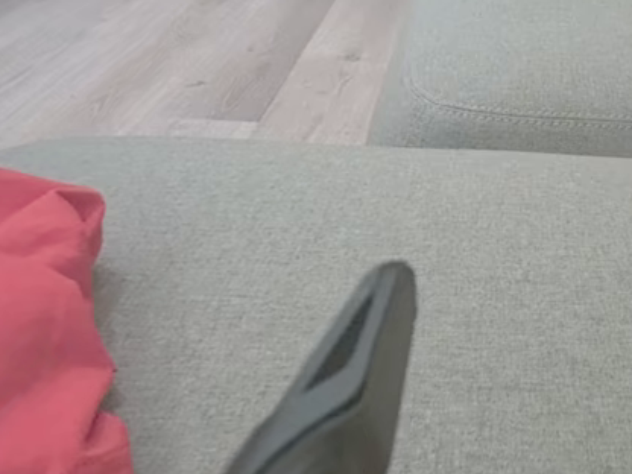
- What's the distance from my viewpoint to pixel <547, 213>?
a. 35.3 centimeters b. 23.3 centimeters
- a
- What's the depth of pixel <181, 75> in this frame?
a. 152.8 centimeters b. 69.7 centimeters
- a
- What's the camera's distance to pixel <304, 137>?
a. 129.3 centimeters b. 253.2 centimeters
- a
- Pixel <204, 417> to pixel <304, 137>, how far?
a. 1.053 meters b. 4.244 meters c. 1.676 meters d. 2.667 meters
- a
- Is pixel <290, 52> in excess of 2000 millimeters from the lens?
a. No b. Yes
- a
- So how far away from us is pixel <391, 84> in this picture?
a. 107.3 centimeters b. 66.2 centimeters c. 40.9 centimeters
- b
